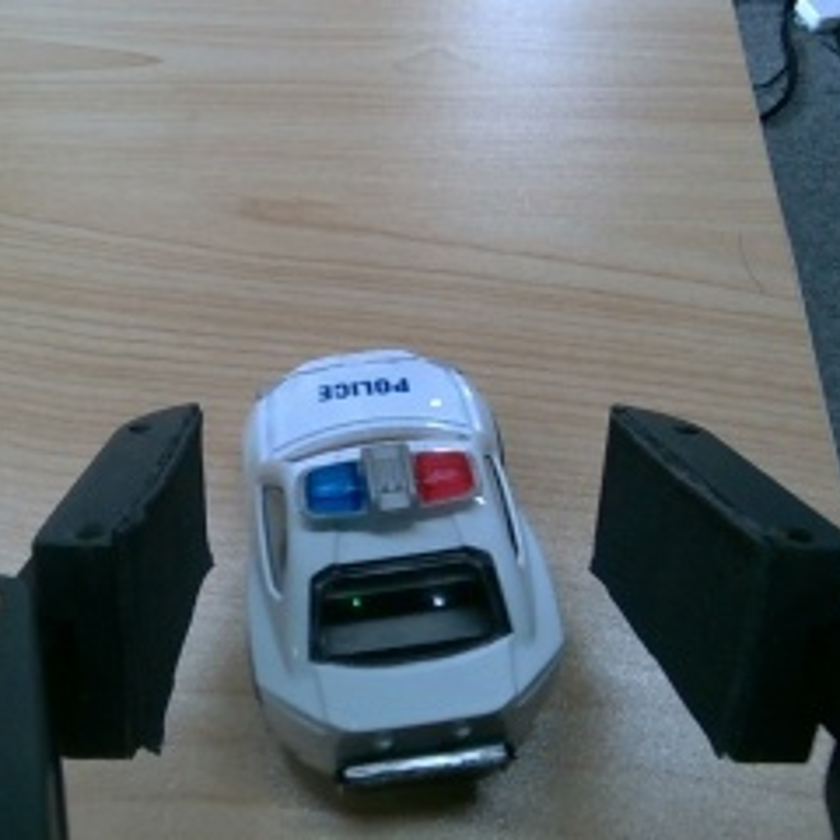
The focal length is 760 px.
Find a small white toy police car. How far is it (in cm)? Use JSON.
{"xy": [404, 617], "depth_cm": 9.6}
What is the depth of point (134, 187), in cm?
17.8
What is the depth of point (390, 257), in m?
0.162
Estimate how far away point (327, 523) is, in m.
0.100
